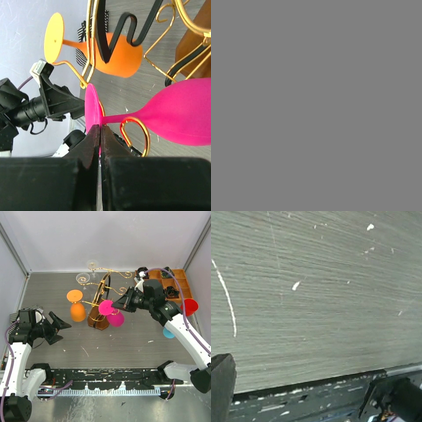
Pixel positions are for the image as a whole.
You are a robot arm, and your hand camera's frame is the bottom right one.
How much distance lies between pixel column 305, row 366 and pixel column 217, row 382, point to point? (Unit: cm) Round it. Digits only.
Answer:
31
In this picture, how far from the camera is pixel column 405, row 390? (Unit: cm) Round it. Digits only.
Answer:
64
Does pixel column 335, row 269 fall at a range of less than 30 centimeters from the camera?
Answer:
Nope
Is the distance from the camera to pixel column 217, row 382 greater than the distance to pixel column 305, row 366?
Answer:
Nope
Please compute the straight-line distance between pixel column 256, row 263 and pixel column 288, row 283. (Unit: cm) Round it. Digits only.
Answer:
5
